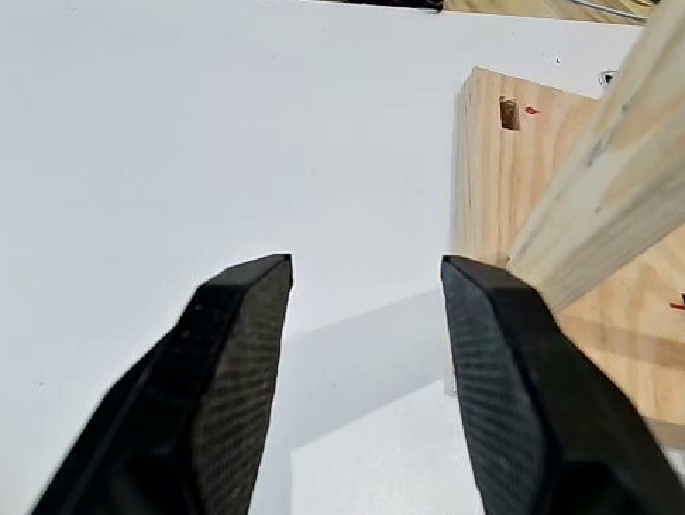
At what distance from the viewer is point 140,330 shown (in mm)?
177

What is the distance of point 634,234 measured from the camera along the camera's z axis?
11.6cm

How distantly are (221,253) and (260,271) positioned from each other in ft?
0.41

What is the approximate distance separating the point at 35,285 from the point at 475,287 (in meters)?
0.18

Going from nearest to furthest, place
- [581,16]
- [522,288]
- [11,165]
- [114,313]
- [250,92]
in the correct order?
[522,288] → [114,313] → [11,165] → [250,92] → [581,16]

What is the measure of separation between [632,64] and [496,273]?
74 millimetres

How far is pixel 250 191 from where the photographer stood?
231 mm

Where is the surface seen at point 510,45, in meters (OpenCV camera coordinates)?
(0.157, -0.196, 0.389)

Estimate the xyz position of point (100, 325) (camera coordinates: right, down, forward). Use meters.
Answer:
(-0.096, 0.027, 0.177)

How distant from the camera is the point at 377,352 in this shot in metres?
0.18

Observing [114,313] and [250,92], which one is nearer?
[114,313]

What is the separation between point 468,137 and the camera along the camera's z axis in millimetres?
261

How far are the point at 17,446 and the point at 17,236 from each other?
0.299 feet

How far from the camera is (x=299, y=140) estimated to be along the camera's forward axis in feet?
0.86

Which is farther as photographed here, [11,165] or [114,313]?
[11,165]

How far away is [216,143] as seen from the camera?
24.9 cm

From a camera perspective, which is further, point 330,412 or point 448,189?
point 448,189

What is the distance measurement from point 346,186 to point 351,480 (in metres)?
0.15

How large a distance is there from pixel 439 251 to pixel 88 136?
19.6cm

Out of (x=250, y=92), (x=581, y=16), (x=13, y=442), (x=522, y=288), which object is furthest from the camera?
(x=581, y=16)

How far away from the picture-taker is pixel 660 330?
188 millimetres

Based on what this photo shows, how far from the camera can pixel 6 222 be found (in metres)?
0.20

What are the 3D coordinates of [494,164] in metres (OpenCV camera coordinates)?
(0.084, -0.052, 0.232)
